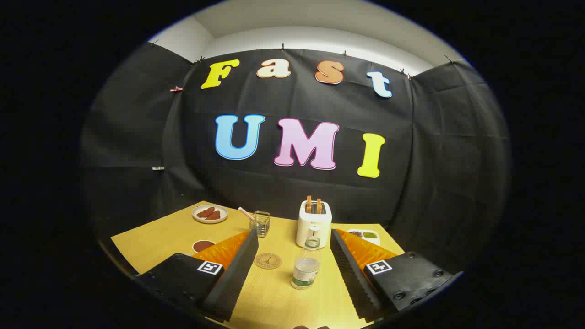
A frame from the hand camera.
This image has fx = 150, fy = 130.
(1) Between the white toaster and the point at (295, 271), which is nearer the lens? If something is missing from the image, reply null.
Solution: the point at (295, 271)
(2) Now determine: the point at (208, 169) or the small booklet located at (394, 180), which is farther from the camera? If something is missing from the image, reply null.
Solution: null
(3) Locate a round brown coaster and estimate the distance from the camera (cm). If something is missing from the image, reply null.
Solution: (268, 260), 38.5 centimeters
